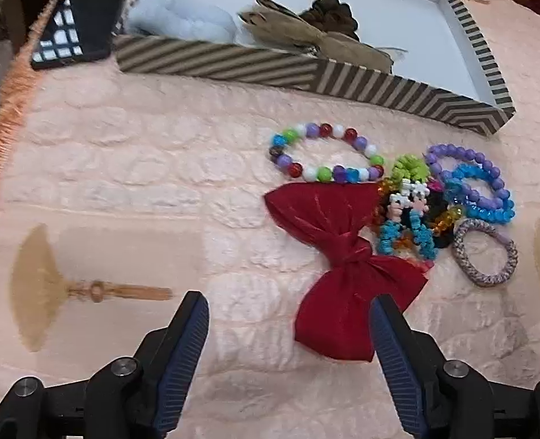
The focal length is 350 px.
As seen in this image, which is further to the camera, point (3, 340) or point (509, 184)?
point (509, 184)

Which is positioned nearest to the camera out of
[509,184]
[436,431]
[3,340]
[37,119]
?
[436,431]

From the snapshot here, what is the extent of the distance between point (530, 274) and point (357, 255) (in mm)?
167

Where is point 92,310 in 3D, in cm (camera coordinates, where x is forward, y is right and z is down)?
(16.8, -9.7, 4.9)

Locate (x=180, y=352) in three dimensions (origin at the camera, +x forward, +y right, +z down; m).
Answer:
(0.091, -0.025, 0.037)

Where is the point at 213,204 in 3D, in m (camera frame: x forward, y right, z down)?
(0.206, -0.033, -0.009)

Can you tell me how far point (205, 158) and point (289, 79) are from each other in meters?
0.084

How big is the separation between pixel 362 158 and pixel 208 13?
154 millimetres

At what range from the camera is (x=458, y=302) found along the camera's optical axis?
0.670 ft

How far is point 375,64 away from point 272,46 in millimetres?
84

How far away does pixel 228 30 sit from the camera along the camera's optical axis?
0.224 metres

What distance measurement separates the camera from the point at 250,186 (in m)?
0.213

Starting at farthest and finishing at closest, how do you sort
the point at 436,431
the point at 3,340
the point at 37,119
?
the point at 37,119, the point at 3,340, the point at 436,431

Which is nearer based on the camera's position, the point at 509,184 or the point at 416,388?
the point at 416,388

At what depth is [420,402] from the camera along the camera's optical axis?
6.8 centimetres

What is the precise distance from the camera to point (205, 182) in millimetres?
210

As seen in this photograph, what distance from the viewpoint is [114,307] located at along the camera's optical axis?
171 millimetres

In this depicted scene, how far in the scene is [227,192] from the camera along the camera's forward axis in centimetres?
20.9

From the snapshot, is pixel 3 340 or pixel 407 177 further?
pixel 407 177

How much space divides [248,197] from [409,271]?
106 millimetres

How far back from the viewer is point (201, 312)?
4.53 inches

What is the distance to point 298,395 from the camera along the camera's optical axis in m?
0.170

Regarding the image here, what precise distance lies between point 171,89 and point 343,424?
24.2 cm
